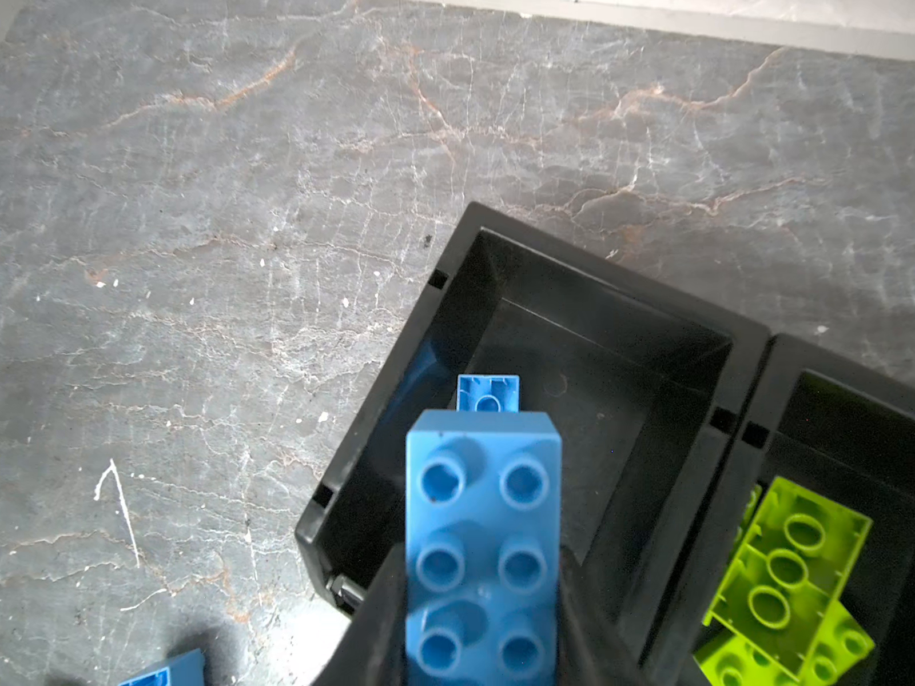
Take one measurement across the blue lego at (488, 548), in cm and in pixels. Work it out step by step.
Actual size ≈ 2.8 cm
Edge pixels: (406, 548), (558, 549)
Size in the image = √((558 - 406)² + (549 - 548)²) = 152 px
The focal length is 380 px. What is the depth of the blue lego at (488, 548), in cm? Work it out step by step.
Depth = focal length · actual size / size in the image = 380 · 2.8 / 152 = 7.0 cm
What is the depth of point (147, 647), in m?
0.23
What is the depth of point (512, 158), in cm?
25.1
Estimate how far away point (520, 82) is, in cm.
26.2
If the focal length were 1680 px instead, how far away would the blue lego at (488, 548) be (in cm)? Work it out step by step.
Depth = focal length · actual size / size in the image = 1680 · 2.8 / 152 = 30.9 cm
